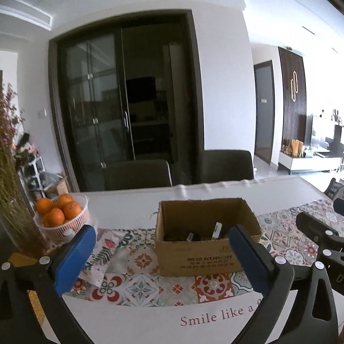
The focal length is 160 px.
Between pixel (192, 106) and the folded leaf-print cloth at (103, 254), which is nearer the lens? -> Looks like the folded leaf-print cloth at (103, 254).
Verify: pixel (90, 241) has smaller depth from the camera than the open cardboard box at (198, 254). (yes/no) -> yes
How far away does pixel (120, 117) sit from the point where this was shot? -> Looks like 1525mm.
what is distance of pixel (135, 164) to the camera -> Depth: 849mm.
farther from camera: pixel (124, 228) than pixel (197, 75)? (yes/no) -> no
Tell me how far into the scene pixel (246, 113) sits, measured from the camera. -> Around 1482mm.
